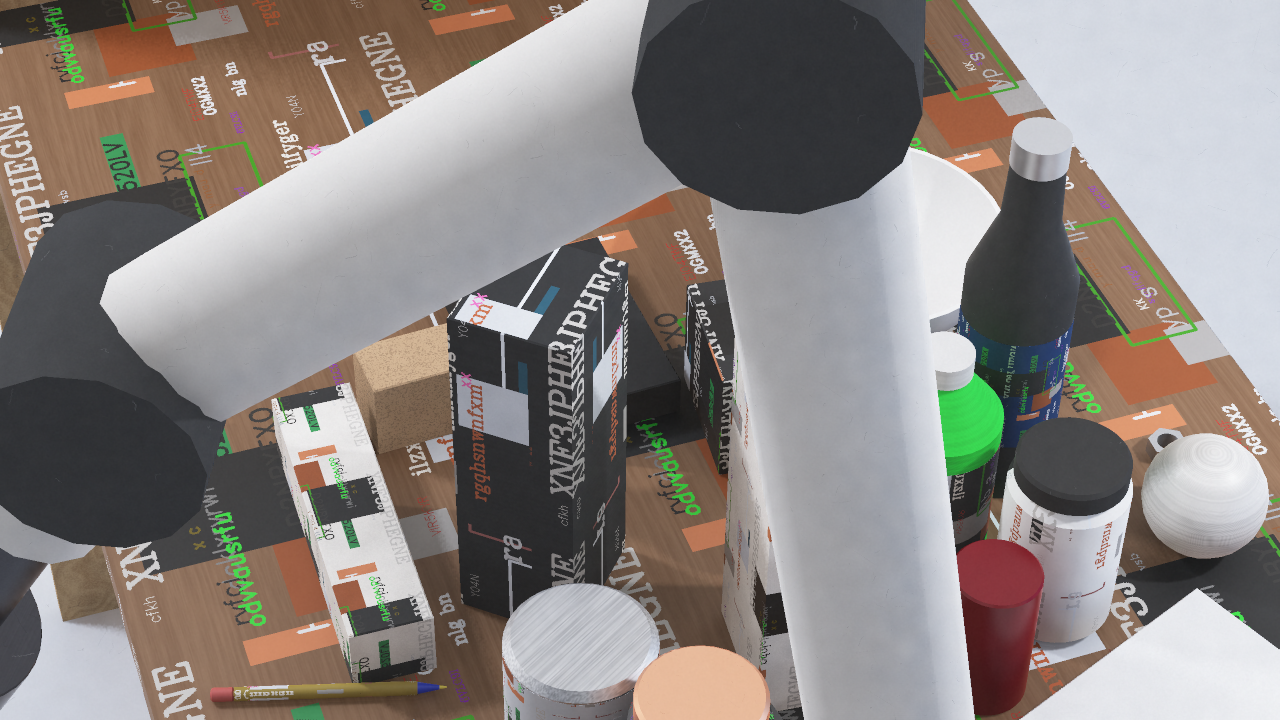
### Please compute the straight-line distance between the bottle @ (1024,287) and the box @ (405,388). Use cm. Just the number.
34

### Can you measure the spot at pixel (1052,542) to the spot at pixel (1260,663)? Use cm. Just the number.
12

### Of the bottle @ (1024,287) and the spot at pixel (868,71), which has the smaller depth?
spot at pixel (868,71)

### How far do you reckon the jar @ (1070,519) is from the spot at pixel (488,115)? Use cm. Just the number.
63

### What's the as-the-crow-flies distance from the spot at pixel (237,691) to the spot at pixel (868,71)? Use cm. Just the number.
74

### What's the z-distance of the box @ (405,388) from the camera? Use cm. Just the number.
148

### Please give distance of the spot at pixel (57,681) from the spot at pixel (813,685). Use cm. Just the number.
134

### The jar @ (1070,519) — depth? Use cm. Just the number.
134

